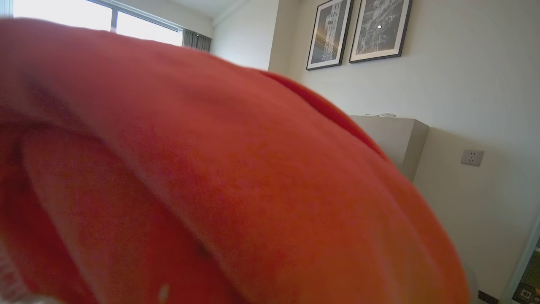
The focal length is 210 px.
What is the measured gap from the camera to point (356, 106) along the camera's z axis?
149.0cm

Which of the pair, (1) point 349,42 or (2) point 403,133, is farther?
(1) point 349,42

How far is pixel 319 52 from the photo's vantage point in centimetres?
180.2

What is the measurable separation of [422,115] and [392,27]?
63.5 cm

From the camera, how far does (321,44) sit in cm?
179.3

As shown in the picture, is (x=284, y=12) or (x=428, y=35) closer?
(x=428, y=35)

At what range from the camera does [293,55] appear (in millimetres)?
2074

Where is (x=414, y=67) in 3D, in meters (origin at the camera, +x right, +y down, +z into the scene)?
(0.860, -0.497, 1.209)

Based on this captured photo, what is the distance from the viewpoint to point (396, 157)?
1.004m

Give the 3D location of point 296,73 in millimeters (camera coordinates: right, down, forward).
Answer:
(267, -757, 2015)

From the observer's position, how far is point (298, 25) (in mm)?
2059

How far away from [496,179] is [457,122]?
31.2 cm

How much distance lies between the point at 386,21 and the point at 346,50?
0.315 m

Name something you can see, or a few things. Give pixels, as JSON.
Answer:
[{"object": "red garment", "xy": [211, 189]}]

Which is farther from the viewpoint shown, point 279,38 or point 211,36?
point 211,36

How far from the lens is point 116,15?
8.437 feet

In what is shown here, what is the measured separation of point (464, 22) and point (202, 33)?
3.043m

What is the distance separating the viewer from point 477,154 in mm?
950
